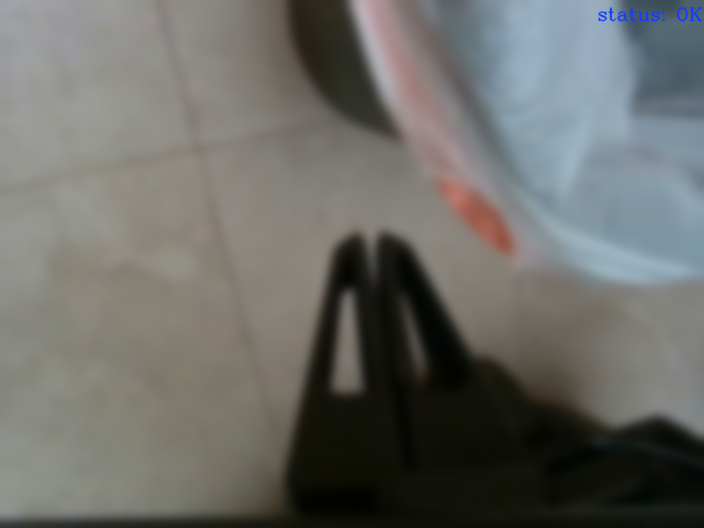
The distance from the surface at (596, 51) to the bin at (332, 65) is 7.8 inches.
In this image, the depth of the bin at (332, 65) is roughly 12.1 inches.
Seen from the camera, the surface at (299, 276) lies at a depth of 17.1 inches.
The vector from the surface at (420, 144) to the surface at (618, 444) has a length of 13.9 inches.
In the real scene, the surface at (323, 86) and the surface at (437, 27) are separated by 9.6 inches, point to point.
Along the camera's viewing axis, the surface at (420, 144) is 6.0 inches out.
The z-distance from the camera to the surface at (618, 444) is 15.2 inches.
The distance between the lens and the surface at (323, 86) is 14.0 inches.
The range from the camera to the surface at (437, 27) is 5.0 inches.
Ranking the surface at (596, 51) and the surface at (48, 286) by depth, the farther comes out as the surface at (48, 286).
